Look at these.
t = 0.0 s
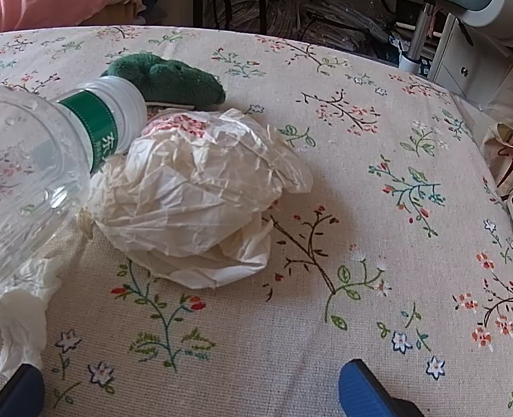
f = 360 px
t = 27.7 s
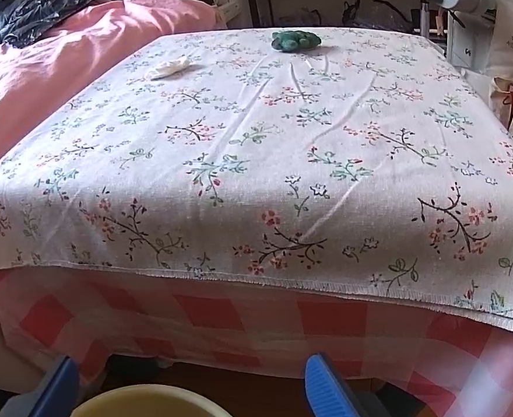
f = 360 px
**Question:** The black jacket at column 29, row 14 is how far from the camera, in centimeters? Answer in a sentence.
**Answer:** Relative to the camera, the black jacket at column 29, row 14 sits at a depth of 82.2 cm.

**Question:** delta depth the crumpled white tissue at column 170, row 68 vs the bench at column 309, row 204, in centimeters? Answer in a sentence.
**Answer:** In this image, the crumpled white tissue at column 170, row 68 is behind the bench at column 309, row 204 by roughly 22.5 cm.

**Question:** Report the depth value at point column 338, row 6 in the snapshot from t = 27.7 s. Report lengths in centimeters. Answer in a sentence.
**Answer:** The z-distance from the camera to point column 338, row 6 in the snapshot from t = 27.7 s is 162.7 cm.

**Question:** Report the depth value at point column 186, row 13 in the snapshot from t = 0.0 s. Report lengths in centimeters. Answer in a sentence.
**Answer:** The distance between the lens and point column 186, row 13 in the snapshot from t = 0.0 s is 111.0 cm.

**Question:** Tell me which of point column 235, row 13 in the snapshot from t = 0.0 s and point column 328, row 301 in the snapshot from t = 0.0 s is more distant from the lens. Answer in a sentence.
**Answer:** Measured from the camera, the farther of point column 235, row 13 in the snapshot from t = 0.0 s and point column 328, row 301 in the snapshot from t = 0.0 s is point column 235, row 13 in the snapshot from t = 0.0 s.

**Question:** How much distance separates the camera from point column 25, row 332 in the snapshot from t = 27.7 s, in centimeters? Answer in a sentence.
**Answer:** Point column 25, row 332 in the snapshot from t = 27.7 s has a depth from the camera of 32.8 cm.

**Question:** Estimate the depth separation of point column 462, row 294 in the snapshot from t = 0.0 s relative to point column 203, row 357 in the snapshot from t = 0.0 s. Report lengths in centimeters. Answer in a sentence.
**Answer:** Along the optical axis, point column 462, row 294 in the snapshot from t = 0.0 s lies beyond point column 203, row 357 in the snapshot from t = 0.0 s by 3.2 cm.

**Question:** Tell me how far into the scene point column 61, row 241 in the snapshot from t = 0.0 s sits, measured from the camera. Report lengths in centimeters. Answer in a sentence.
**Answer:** Relative to the camera, point column 61, row 241 in the snapshot from t = 0.0 s sits at a depth of 13.1 cm.

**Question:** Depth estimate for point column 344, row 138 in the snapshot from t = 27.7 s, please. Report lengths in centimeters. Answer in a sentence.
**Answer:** As far as I can tell, point column 344, row 138 in the snapshot from t = 27.7 s is 26.1 cm from the camera.

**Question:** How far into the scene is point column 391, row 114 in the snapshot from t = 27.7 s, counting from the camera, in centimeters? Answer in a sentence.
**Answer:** Measured from the camera, point column 391, row 114 in the snapshot from t = 27.7 s is 29.2 cm away.

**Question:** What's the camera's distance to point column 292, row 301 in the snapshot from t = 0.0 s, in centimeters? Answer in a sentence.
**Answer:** Along the camera's viewing axis, point column 292, row 301 in the snapshot from t = 0.0 s is 12.7 cm out.

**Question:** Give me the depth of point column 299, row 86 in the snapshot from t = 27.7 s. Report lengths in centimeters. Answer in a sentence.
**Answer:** The z-distance from the camera to point column 299, row 86 in the snapshot from t = 27.7 s is 35.8 cm.

